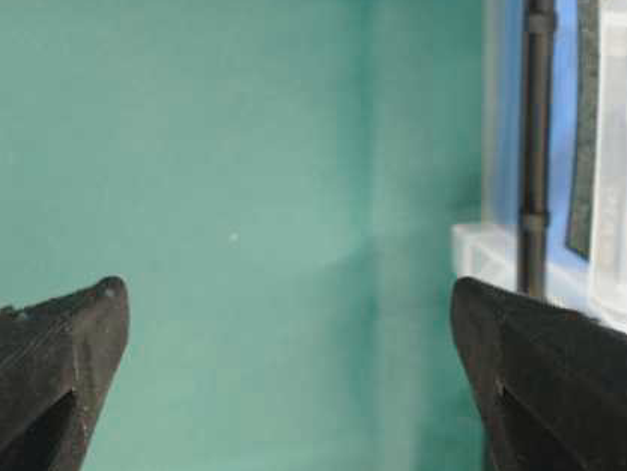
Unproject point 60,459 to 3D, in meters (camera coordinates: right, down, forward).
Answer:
(-0.036, 0.032, 0.136)

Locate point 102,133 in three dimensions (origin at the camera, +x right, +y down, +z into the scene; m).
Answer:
(-0.080, -0.039, 0.361)

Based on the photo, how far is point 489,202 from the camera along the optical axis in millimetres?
401

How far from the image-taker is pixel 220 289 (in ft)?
1.274

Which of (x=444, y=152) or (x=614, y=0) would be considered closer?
(x=614, y=0)

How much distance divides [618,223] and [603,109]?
29 millimetres

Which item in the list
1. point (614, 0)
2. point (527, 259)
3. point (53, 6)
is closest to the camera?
point (614, 0)

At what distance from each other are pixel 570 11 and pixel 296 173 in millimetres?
126

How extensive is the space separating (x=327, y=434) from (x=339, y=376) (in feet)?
0.090

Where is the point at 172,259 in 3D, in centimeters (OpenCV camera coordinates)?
(-5.6, 1.0, 38.1)

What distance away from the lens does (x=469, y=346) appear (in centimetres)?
15.4

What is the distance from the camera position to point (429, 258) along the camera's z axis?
40.5cm

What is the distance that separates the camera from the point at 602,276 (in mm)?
254

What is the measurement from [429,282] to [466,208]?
0.035m

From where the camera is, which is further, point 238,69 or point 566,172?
point 238,69

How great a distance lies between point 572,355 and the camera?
118 mm

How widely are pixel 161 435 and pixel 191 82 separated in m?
0.149

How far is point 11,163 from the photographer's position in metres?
0.357

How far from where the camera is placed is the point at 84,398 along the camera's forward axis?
0.145 meters

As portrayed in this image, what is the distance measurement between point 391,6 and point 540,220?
0.118 meters

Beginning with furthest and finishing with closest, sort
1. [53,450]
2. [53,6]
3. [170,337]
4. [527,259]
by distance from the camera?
[170,337] > [53,6] > [527,259] > [53,450]

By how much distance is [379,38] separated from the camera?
14.78 inches
